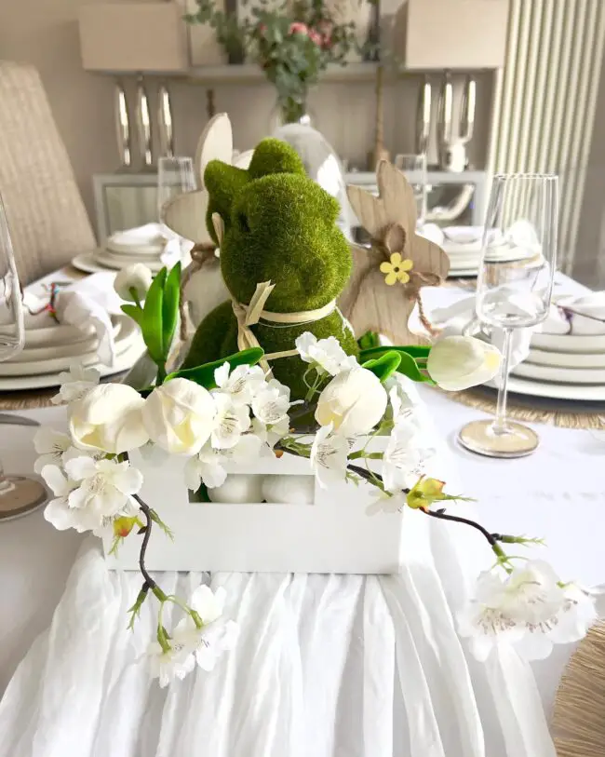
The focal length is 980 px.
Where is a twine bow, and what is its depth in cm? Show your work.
Pixel: (414, 276)
Edges: (385, 230), (435, 332)
Size in pixels = √((435 − 385)² + (332 − 230)²) = 114 px
True size ≈ 9.2 cm
Distance from the camera = focal length × true size ÷ size in pixels = 980 × 9.2 ÷ 114 = 79.1 cm
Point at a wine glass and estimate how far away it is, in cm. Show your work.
Pixel: (515, 291)
Edges: (495, 456), (526, 174)
Size in pixels = √((526 − 495)² + (456 − 174)²) = 284 px
True size ≈ 23.0 cm
Distance from the camera = focal length × true size ÷ size in pixels = 980 × 23.0 ÷ 284 = 79.4 cm
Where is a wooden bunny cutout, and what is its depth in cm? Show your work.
Pixel: (196, 228)
Edges: (183, 340), (213, 116)
Size in pixels = √((213 − 183)² + (340 − 116)²) = 226 px
True size ≈ 20.0 cm
Distance from the camera = focal length × true size ÷ size in pixels = 980 × 20.0 ÷ 226 = 86.7 cm
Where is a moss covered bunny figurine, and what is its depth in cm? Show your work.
Pixel: (278, 256)
Edges: (267, 139), (293, 398)
Size in pixels = √((293 − 267)² + (398 − 139)²) = 260 px
True size ≈ 17.3 cm
Distance from the camera = focal length × true size ÷ size in pixels = 980 × 17.3 ÷ 260 = 65.2 cm
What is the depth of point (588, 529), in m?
0.69
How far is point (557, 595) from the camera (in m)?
0.54
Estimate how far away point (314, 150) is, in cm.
95.8
